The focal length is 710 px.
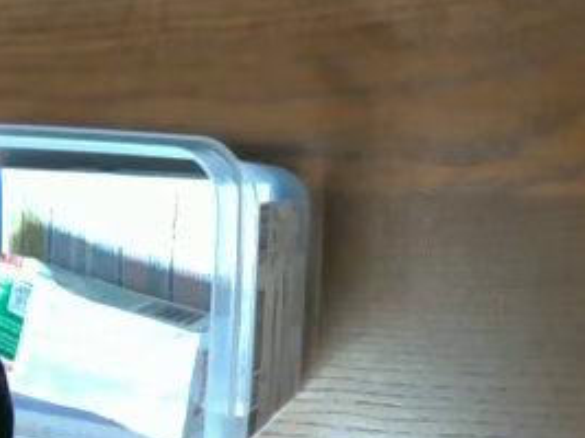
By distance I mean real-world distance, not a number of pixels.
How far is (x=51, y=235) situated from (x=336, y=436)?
0.160 m

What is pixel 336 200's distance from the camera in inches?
12.74

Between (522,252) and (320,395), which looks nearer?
(522,252)

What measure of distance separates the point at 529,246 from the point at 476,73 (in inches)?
3.03

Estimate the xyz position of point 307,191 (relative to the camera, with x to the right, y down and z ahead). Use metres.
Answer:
(0.008, -0.013, 0.328)

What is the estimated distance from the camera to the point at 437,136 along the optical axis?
30.4cm

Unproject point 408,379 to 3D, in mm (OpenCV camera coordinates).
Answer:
(51, 70, 314)

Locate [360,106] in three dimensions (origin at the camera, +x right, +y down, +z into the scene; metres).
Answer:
(0.031, -0.051, 0.317)

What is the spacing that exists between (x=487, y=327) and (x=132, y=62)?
8.45 inches

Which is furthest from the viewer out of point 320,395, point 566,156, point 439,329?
point 320,395

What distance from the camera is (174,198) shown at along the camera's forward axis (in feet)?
1.046

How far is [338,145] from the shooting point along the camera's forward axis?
322mm

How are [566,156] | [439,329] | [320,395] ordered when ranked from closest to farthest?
[566,156] → [439,329] → [320,395]

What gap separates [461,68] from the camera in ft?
0.980

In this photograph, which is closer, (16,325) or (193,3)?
(16,325)

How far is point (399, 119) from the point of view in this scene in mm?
310

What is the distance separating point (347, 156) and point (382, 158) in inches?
0.65

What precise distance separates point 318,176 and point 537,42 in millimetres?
113

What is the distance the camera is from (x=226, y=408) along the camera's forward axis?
0.245 meters

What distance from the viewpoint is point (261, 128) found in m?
0.336

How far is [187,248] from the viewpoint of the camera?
12.42 inches

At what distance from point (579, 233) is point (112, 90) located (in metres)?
0.236

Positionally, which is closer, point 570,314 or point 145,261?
point 570,314
